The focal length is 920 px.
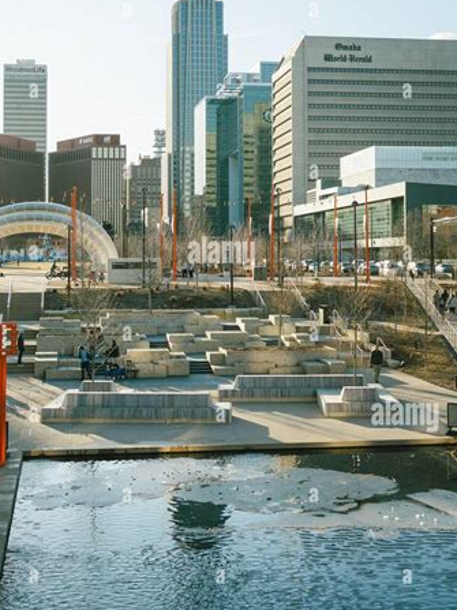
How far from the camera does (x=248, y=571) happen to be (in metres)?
12.7

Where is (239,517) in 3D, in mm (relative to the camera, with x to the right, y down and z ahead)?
(177, 3467, 15052)

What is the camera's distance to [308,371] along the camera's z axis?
30242mm

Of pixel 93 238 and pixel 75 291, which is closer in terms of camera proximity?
pixel 75 291

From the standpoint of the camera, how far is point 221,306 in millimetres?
45983

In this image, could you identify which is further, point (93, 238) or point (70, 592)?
point (93, 238)

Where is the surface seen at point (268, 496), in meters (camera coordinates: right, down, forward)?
(0.70, 3.39, 16.41)

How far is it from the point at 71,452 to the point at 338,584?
8649 mm

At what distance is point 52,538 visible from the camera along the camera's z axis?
1401 centimetres

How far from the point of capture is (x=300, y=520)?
14.9 meters

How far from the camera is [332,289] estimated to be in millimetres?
46665

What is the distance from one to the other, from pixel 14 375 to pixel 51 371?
155 cm

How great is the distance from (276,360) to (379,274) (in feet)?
96.7

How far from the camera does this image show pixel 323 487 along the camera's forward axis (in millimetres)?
17025

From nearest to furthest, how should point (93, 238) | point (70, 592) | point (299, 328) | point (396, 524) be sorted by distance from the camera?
point (70, 592), point (396, 524), point (299, 328), point (93, 238)

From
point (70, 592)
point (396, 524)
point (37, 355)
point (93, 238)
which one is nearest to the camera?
point (70, 592)

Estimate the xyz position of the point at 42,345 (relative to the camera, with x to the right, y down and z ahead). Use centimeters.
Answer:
(-687, 151, 3396)

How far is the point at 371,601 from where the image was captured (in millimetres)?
11775

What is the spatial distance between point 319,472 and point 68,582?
7127 mm

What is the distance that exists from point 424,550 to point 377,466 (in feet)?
17.6

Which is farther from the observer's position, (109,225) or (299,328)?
(109,225)

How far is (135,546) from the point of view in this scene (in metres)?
13.7

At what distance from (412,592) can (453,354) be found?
21.6m
